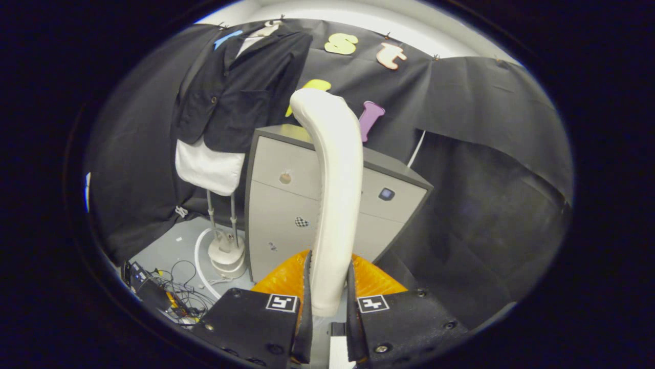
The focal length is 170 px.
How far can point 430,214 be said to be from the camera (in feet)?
2.616

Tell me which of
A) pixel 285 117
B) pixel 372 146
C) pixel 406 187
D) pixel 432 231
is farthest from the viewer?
pixel 372 146

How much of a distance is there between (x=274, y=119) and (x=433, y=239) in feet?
3.227

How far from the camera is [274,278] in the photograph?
0.286 feet

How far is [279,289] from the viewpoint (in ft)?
0.247

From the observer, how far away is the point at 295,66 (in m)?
0.390

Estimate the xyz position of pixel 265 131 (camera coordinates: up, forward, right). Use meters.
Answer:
(0.164, 0.383, -0.174)

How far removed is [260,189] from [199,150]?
311 millimetres

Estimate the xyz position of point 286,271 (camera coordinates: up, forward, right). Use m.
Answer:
(-0.069, 0.099, -0.033)

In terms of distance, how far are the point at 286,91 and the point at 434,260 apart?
1.103 meters

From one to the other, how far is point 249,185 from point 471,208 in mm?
894

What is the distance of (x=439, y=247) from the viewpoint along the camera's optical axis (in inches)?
26.29

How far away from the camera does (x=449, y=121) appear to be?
2.051ft

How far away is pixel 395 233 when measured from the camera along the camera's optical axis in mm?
543

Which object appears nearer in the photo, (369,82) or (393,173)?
(393,173)

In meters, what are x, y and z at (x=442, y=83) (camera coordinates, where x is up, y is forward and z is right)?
(0.719, 0.620, 0.673)

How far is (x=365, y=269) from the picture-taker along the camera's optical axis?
0.104 metres

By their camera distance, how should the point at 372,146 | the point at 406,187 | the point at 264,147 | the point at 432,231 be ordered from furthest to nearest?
1. the point at 372,146
2. the point at 432,231
3. the point at 406,187
4. the point at 264,147

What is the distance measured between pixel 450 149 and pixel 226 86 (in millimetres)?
1065

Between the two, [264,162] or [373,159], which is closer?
[264,162]

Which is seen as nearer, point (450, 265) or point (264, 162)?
point (264, 162)

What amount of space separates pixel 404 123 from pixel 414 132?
0.097 meters

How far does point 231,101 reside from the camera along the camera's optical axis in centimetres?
38.5
